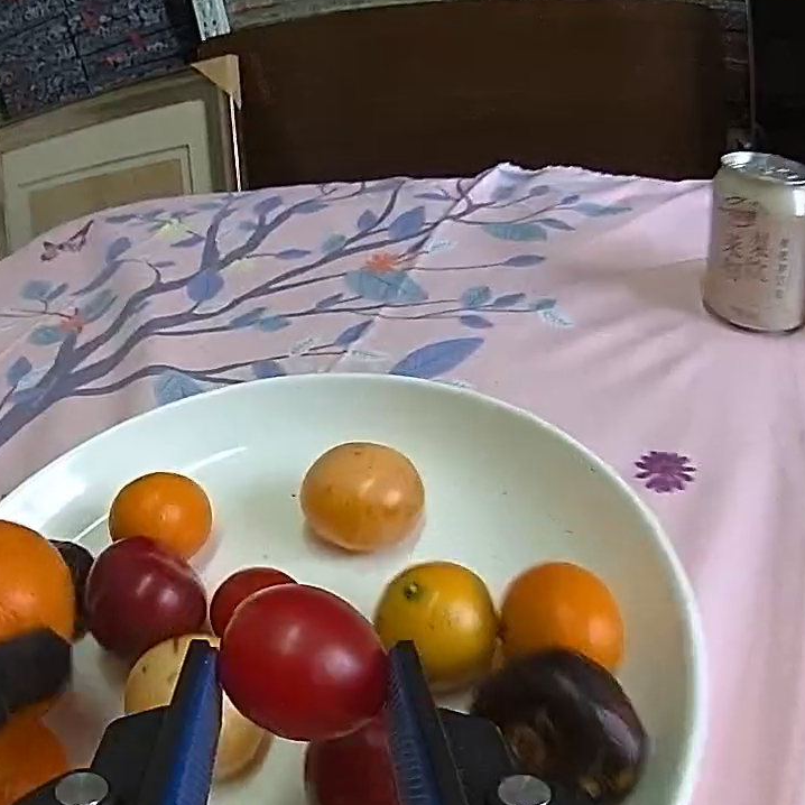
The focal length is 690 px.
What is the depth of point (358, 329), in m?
0.386
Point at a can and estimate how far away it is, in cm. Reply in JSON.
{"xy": [762, 196], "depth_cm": 27.1}
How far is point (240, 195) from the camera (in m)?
0.608
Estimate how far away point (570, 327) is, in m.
0.346
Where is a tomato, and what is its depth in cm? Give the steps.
Location: (302, 662)
Edge pixels: (219, 662), (385, 662)
Apparent size = 385 - 219 = 166 px
Real size ≈ 2.9 cm
Distance = focal length × real size / apparent size = 690 × 2.9 / 166 = 12.1 cm
